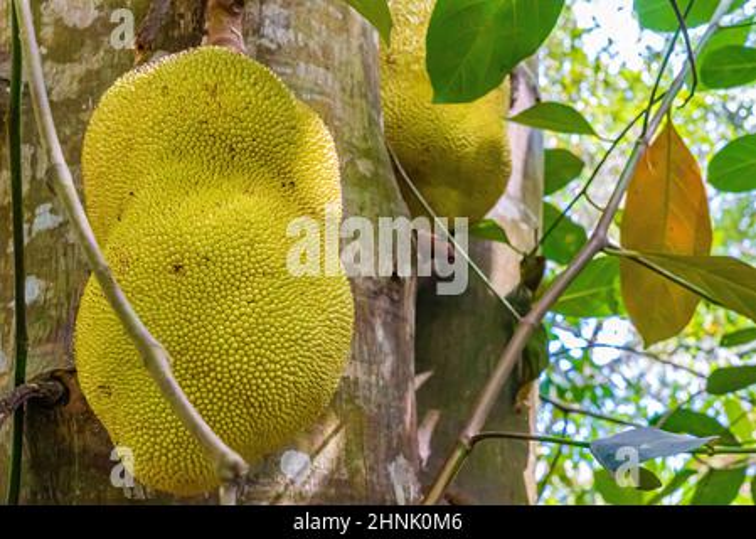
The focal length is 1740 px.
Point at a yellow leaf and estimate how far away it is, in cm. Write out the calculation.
Location: (665, 233)
Edge pixels: (654, 342), (672, 125)
Apparent span = sqrt((672 - 654)^2 + (342 - 125)^2) = 218 px
True span: about 16.9 cm
Distance from the camera = focal length * true span / apparent span = 1740 * 16.9 / 218 = 134.9 cm
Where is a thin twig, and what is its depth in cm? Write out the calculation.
Location: (593, 176)
Edge pixels: (532, 253), (662, 95)
Apparent span = sqrt((662 - 532)^2 + (253 - 95)^2) = 205 px
True span: about 15.5 cm
Distance from the camera = focal length * true span / apparent span = 1740 * 15.5 / 205 = 131.6 cm
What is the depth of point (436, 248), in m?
1.42
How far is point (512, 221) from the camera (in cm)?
155.4
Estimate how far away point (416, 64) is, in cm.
143.4
